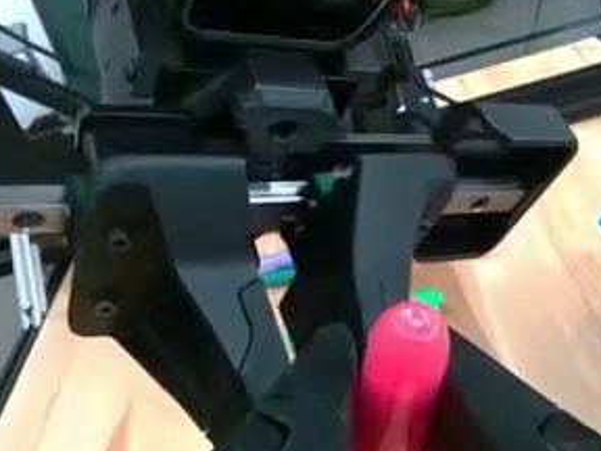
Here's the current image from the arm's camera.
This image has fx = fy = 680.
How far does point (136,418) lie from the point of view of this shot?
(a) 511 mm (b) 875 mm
a
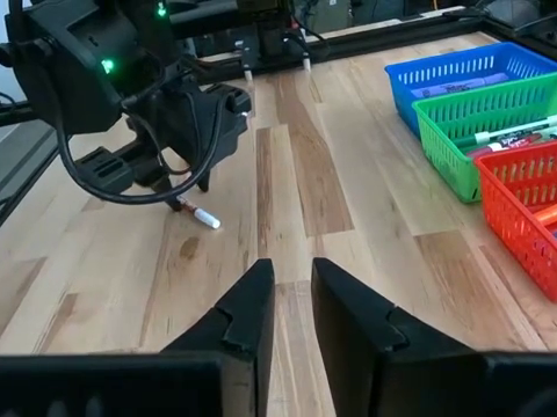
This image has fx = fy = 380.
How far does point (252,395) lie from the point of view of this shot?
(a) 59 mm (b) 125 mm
a
